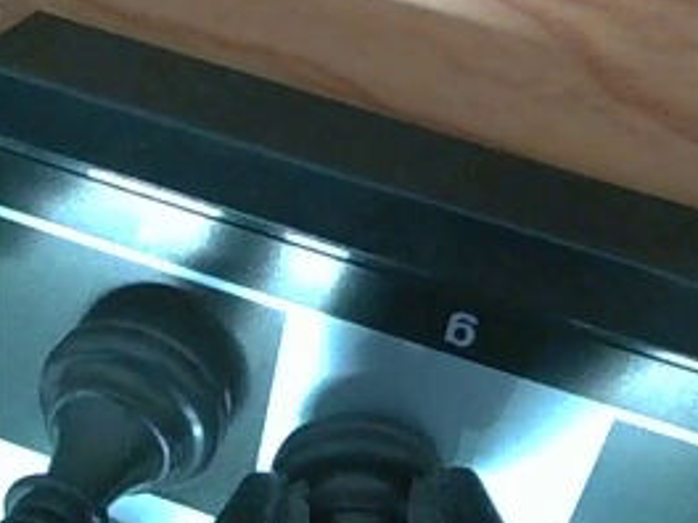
How much farther pixel (247, 455) is than pixel (244, 489) from the camera: 27 mm.
Measured from the camera, pixel (281, 429) is 108 mm away.
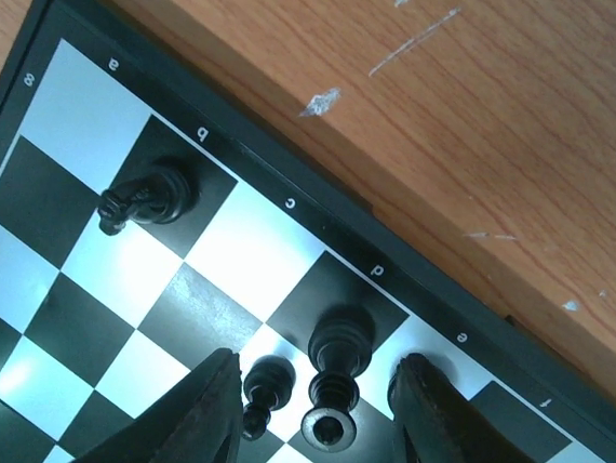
Measured from the camera, pixel (146, 90) is 119 mm away.
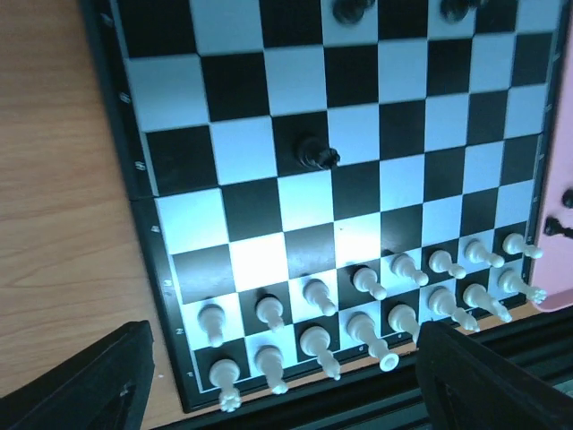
Measured from the camera, pixel (111, 415) is 79 mm away.
